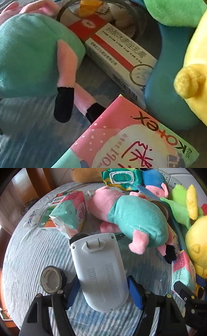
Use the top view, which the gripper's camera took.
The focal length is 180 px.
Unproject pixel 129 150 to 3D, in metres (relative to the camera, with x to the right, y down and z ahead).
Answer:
(0.015, 0.037, 0.094)

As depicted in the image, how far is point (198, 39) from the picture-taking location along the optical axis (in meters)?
0.103

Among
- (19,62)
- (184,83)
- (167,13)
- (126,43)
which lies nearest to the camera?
(184,83)

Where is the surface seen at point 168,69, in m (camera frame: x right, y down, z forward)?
(0.057, -0.015, 0.152)

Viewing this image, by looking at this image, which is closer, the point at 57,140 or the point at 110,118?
the point at 110,118

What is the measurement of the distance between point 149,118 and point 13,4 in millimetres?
242

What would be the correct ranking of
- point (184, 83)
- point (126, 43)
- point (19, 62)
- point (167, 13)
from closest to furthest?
point (184, 83), point (19, 62), point (167, 13), point (126, 43)

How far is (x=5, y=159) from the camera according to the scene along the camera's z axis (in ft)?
0.534

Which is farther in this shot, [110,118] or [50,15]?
[50,15]

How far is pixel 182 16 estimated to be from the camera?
158mm

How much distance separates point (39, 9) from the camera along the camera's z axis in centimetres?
17.8

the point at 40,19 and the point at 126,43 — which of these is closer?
the point at 40,19

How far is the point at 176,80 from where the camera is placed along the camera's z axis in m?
0.100

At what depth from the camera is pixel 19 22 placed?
15.1 centimetres

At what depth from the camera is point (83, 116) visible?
0.175m

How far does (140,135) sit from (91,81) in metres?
0.107

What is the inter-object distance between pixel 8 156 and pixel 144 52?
18.1cm

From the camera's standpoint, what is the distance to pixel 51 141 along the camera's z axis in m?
0.165

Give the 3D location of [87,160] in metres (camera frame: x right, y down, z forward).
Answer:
(-0.009, 0.041, 0.089)

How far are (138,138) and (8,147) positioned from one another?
0.150 meters

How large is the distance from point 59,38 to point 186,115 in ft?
0.403

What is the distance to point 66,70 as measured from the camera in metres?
0.143
